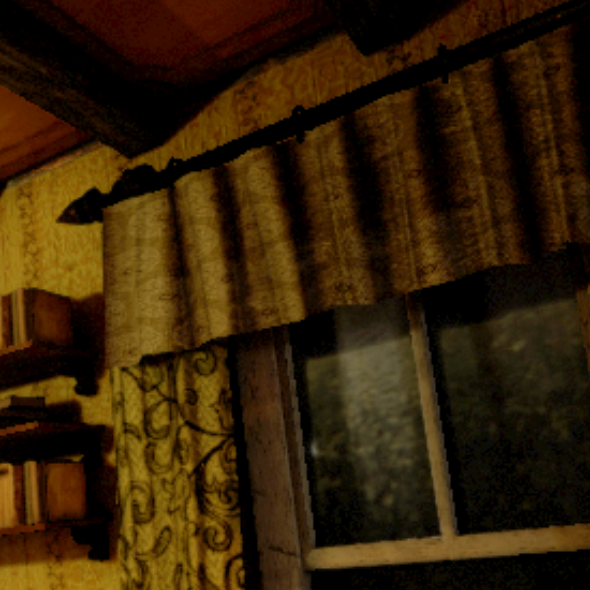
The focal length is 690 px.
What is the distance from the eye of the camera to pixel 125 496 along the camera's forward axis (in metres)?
1.93

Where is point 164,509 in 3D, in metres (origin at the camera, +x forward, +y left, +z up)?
(1.87, 0.37, -0.61)

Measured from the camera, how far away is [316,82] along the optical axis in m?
2.11

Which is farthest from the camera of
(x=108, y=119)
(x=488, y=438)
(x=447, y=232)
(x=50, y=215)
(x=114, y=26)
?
(x=50, y=215)

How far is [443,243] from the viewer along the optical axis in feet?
5.28

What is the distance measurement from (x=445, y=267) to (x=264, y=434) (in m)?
0.71

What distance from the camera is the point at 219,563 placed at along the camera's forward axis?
1.75 meters

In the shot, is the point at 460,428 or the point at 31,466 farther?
the point at 31,466

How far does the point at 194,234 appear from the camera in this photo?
1.92 metres

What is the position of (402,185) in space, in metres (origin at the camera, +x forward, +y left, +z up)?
(1.68, -0.25, 0.24)

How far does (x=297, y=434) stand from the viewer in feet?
6.33

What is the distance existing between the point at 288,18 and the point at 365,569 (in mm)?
1538

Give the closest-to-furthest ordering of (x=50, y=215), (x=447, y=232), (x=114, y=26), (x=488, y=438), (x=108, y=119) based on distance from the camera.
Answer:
(x=447, y=232), (x=488, y=438), (x=114, y=26), (x=108, y=119), (x=50, y=215)

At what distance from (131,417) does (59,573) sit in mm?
719

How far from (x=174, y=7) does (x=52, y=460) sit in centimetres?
134

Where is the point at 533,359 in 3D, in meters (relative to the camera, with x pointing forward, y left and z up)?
(1.71, -0.59, -0.17)

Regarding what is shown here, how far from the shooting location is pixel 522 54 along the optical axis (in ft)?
5.31

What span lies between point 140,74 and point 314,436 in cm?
120

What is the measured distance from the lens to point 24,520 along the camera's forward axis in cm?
199

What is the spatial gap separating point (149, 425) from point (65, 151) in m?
1.13

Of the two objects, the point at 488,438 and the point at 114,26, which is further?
the point at 114,26

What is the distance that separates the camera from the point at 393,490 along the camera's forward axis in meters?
1.80
